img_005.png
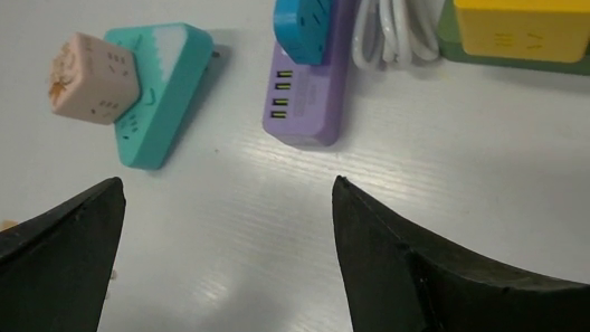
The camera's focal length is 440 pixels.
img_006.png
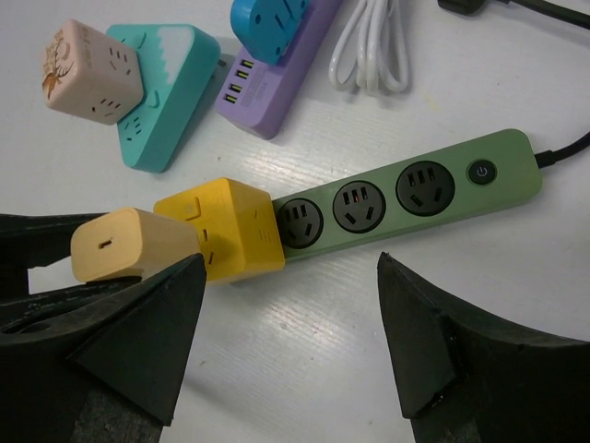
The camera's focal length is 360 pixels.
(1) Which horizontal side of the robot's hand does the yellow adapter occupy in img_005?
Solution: right
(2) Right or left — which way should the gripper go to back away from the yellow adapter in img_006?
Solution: right
